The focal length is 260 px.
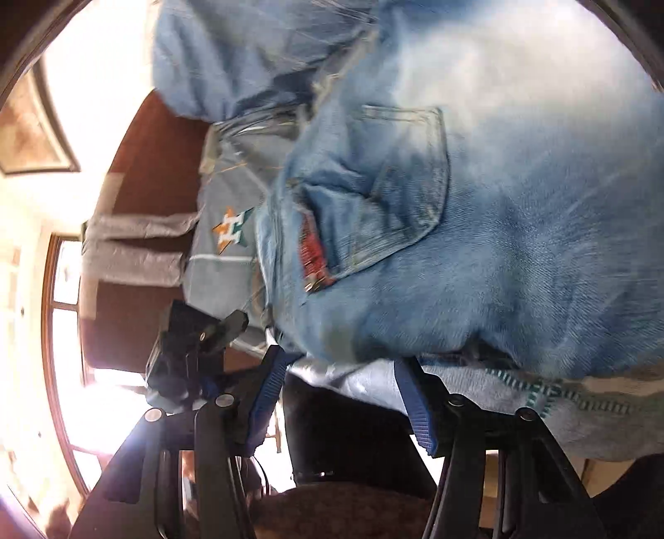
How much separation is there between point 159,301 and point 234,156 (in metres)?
0.421

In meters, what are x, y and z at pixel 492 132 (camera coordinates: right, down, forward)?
(0.076, -0.073, 0.091)

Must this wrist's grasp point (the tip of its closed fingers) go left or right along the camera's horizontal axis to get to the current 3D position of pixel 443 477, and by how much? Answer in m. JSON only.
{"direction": "right", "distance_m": 0.027}

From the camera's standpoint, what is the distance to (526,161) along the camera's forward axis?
7.7cm

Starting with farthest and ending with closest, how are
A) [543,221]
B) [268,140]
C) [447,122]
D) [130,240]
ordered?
[130,240], [268,140], [447,122], [543,221]

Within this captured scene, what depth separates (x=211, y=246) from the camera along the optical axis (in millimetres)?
481

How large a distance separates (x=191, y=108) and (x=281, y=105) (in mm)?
314

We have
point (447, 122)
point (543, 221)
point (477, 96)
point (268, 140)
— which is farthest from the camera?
point (268, 140)

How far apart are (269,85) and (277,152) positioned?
0.160 metres

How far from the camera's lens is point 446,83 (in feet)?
0.370

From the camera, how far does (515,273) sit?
0.085 metres

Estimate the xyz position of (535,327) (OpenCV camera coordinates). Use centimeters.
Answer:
(7.6, 1.7, 7.5)

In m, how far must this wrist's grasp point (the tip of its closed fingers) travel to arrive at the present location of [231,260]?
0.382

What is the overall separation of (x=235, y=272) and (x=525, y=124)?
1.514 feet

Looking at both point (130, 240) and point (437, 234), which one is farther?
point (130, 240)

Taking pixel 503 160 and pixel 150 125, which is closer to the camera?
pixel 503 160

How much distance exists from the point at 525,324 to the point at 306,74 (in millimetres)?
507

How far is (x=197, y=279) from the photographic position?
49.9 cm

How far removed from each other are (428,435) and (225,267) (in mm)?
464

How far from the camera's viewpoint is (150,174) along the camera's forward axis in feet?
1.795

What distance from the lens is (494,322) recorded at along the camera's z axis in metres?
0.091

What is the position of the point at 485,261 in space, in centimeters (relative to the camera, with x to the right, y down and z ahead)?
(6.5, -0.9, 9.7)

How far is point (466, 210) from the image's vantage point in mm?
109

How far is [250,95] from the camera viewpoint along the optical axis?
0.401m

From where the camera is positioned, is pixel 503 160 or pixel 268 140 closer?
pixel 503 160

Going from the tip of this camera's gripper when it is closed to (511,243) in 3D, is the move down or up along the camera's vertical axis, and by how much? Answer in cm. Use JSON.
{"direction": "up", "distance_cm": 5.3}

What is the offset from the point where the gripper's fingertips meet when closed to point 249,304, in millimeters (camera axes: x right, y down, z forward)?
(-153, 2, 302)
